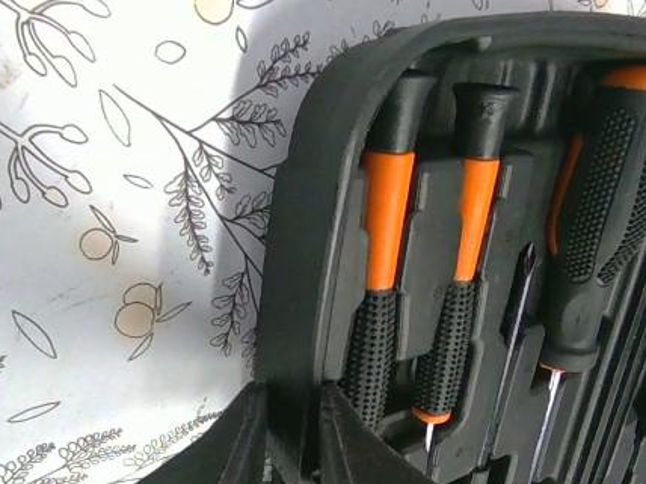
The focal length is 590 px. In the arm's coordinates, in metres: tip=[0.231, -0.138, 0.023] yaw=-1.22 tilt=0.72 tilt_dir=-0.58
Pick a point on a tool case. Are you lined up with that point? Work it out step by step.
Tool case: pixel (613, 425)
Spot straight below the gripper: (259, 369)
Gap right in the picture ≈ 0.154 m
Gap up in the picture ≈ -0.067 m
Picture right, in the arm's axes = (cos(yaw), sin(yaw)) = (cos(-1.22), sin(-1.22)) = (0.344, -0.939)
Picture up, in the arm's axes = (-sin(yaw), cos(yaw)) = (0.939, 0.344)
Move = gap right × picture right + gap up × picture up = 0.154 × (0.344, -0.939) + (-0.067) × (0.939, 0.344) = (-0.010, -0.168) m
Target = tip + move = (0.231, -0.138) + (-0.010, -0.168) = (0.221, -0.306) m
Distance to move = √((-0.010)² + (-0.168)²) = 0.168 m
Lined up (within 0.02 m)? 0.168 ≥ 0.02, so no
